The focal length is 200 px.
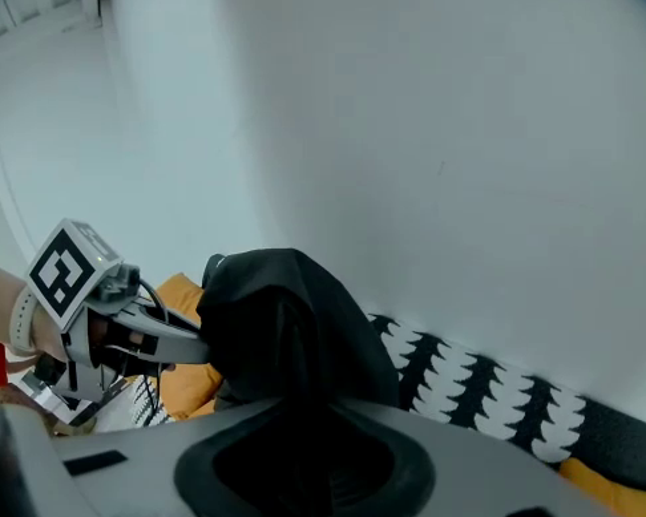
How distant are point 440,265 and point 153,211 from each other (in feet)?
4.861

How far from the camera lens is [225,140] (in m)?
0.326

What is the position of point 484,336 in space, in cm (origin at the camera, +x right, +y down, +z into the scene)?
(16.3, 7.3, 16.1)

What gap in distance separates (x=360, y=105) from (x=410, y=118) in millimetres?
47

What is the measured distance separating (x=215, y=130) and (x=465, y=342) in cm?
51.1

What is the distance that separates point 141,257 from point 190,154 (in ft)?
3.339

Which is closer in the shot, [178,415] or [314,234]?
[314,234]

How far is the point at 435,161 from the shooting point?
0.459ft

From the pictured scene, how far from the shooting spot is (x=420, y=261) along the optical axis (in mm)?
188

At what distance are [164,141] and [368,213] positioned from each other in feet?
2.558

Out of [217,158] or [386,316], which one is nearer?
[386,316]

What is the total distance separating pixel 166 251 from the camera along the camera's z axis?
1135 mm

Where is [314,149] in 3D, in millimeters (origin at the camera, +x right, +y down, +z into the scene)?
(-9, -123, 216)

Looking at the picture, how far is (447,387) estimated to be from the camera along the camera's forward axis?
6.19 inches

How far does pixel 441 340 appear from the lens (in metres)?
0.196

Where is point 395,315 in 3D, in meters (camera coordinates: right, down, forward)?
(0.092, 0.071, 0.240)

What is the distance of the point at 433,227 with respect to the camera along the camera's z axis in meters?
0.165

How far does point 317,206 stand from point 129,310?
238mm

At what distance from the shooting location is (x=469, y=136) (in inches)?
4.47

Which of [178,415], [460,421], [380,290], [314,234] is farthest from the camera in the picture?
[178,415]

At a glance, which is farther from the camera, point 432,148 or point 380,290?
point 380,290

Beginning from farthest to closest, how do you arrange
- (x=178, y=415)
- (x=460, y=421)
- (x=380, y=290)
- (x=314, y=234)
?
1. (x=178, y=415)
2. (x=314, y=234)
3. (x=380, y=290)
4. (x=460, y=421)

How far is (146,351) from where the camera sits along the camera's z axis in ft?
0.425
